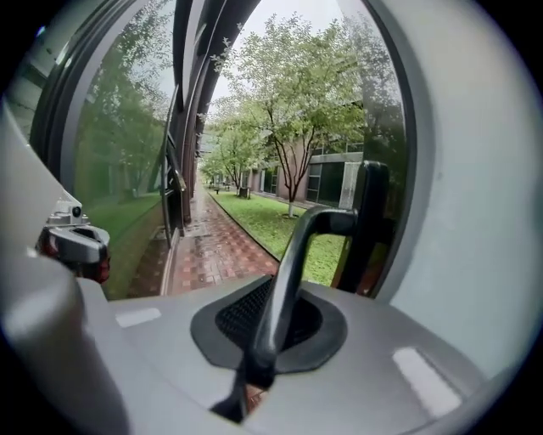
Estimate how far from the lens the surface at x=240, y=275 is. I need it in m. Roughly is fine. About 1.7 m.
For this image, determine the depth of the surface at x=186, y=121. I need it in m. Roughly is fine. About 1.9 m.
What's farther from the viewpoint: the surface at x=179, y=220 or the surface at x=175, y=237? The surface at x=179, y=220.
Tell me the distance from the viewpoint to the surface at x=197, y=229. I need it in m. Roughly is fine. About 2.9 m.
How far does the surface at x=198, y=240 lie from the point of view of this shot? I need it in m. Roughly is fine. About 2.5 m.
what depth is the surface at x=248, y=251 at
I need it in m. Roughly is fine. About 2.3 m.
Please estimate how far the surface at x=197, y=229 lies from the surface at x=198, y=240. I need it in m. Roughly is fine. About 0.6 m.
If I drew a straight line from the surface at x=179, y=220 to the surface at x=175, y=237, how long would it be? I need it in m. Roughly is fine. About 0.5 m.
